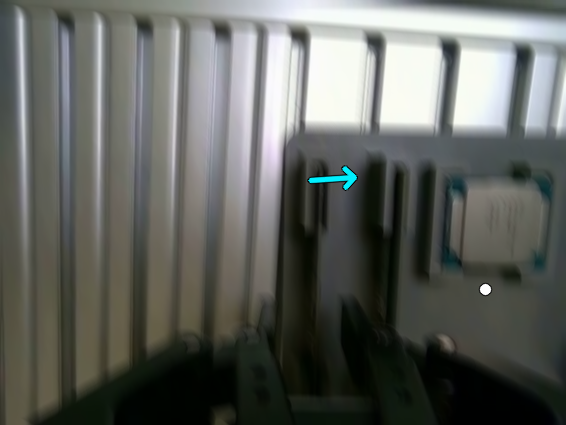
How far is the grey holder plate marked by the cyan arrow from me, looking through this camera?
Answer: ~0.182 m
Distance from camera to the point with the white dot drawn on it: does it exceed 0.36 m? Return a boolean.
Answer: False
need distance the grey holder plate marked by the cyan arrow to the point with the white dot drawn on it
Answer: ~0.096 m
